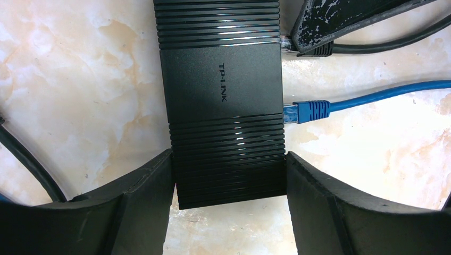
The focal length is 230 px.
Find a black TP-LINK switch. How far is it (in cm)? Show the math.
Location: (218, 34)
Edge pixels: (166, 104), (282, 99)
Size in the image = √((282 − 166)² + (104 − 99)²) = 116 px
Actual size ≈ 6.4 cm
Distance from the camera = focal length × actual size / size in the image = 230 × 6.4 / 116 = 12.7 cm
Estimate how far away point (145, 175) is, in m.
0.102
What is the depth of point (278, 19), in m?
0.123
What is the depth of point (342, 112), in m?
0.165
